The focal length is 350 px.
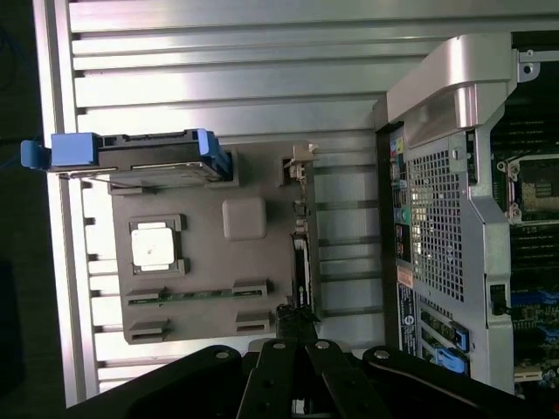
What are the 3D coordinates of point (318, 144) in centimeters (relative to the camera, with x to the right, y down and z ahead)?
(4.4, -7.7, 38.2)

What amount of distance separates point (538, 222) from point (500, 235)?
0.686 feet

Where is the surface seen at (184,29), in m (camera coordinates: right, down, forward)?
(-0.103, -0.202, 0.373)

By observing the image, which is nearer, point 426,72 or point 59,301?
point 426,72

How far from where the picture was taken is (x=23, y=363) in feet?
4.278

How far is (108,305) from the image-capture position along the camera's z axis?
0.377m

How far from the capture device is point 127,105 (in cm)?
37.4

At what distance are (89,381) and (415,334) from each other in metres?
0.363

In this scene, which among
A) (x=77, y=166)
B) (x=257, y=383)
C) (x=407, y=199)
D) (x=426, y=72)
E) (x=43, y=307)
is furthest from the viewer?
(x=43, y=307)

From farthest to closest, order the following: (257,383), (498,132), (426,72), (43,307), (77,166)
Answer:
(43,307), (498,132), (426,72), (77,166), (257,383)

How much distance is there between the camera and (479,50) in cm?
21.2

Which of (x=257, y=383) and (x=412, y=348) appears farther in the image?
(x=412, y=348)

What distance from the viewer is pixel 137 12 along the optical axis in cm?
37.1

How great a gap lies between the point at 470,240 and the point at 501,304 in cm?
4.4

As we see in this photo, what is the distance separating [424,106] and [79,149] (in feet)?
0.825

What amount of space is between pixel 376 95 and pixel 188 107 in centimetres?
20.8

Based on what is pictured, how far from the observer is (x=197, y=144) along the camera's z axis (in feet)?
0.731

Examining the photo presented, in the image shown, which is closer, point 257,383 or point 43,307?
point 257,383

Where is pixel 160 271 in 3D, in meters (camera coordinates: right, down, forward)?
(-0.124, 0.060, 0.359)

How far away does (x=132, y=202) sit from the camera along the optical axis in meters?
0.367

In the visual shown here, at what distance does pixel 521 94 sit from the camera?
0.330 meters

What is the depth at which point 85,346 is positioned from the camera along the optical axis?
377 millimetres

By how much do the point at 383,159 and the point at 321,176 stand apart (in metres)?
0.067
